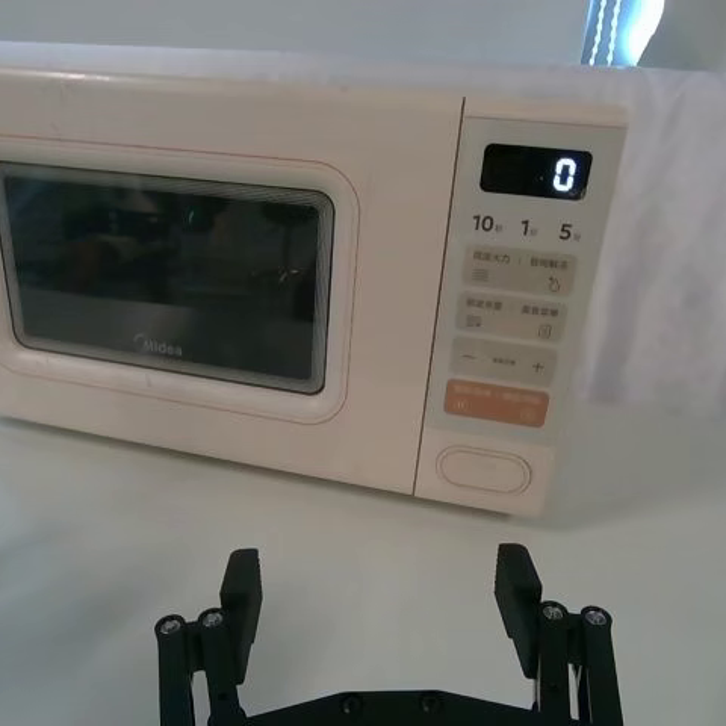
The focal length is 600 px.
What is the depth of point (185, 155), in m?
0.332
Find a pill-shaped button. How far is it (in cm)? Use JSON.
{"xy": [486, 468], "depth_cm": 36.2}
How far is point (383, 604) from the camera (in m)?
0.315
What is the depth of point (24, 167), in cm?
35.7
